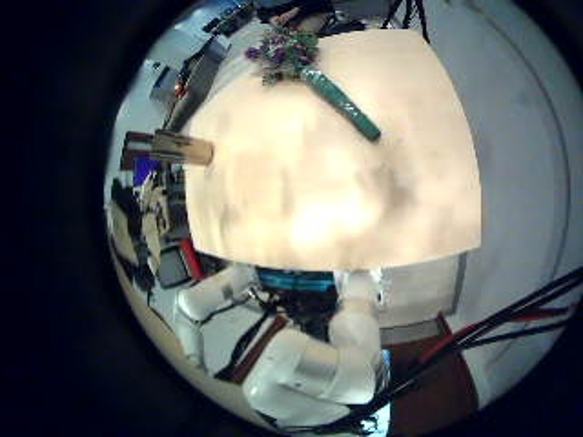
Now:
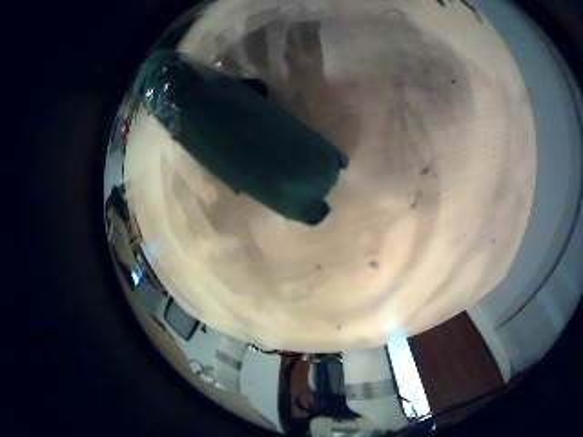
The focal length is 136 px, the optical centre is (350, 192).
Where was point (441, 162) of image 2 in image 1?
[403, 140]
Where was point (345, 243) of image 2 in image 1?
[377, 154]
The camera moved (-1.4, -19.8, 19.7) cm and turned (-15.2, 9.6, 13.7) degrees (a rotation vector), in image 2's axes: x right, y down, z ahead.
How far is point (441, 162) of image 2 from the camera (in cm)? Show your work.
In image 1: (403, 140)
Lens distortion: too large to triangulate
Estimated depth ≈ 6.5 cm
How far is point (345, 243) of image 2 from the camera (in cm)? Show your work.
In image 1: (377, 154)
Lens distortion: small
Corrected for the turn = (377, 154) rotated by (15.2, -9.6, -13.7) degrees = (340, 109)
Disparity in y = 109 − 243 = -134 px
Pixels from centre = 109 − 192 = -83 px
Depth = (focal length × move down − pixels from centre × move ahead) / disparity = (136 × (-19.8) − (-83) × 19.7) / (-134) = (-2692.8 − (-1635.1)) / (-134) = -1057.7 / (-134) = 7.9 cm
